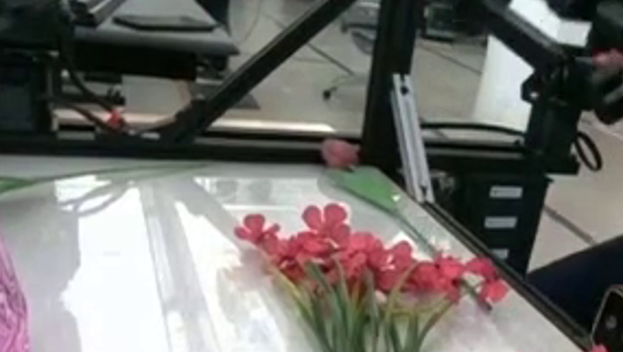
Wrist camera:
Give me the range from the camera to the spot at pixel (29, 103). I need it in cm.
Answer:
73.0 cm.
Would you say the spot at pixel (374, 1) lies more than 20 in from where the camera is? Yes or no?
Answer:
Yes.
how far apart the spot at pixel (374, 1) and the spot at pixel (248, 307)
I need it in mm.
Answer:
457 mm.
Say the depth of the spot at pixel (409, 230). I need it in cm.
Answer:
67.4 cm.
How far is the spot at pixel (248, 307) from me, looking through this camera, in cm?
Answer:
50.3 cm.
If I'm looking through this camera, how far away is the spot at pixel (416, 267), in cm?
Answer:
52.4 cm.
